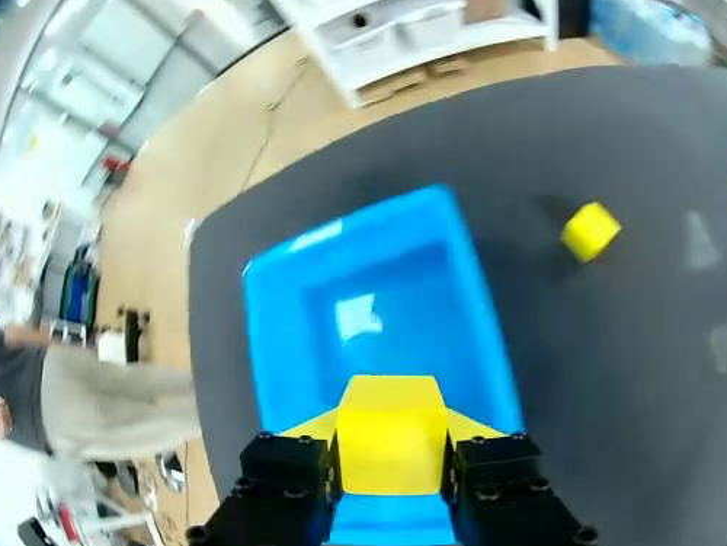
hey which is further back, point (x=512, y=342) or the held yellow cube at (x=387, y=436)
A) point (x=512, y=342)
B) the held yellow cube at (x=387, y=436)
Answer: A
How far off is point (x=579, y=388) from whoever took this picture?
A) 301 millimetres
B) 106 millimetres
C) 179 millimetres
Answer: C
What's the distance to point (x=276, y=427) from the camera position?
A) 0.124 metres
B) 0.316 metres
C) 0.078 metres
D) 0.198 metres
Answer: D
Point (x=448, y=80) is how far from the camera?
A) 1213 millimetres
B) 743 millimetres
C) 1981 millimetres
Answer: A
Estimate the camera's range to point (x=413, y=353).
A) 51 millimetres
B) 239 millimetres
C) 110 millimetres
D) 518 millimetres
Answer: B
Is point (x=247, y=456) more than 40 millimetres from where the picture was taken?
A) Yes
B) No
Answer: A
